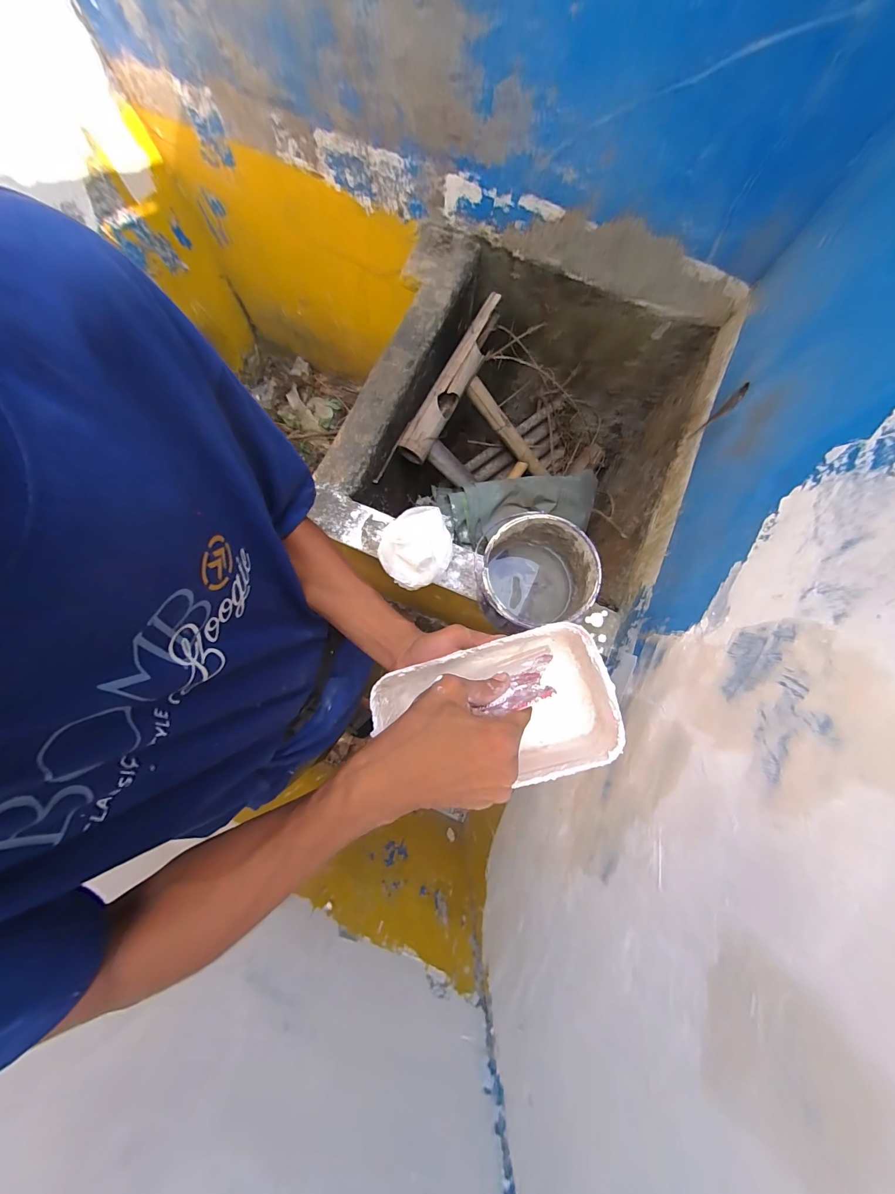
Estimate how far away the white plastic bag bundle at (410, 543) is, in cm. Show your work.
Edges: (414, 507), (414, 590)
Actual span ~ 16.8 cm
Span in pixels = 590 - 507 = 83 px
Focal length ~ 380 px
Depth = focal length * actual span / span in pixels = 380 * 16.8 / 83 = 76.9 cm
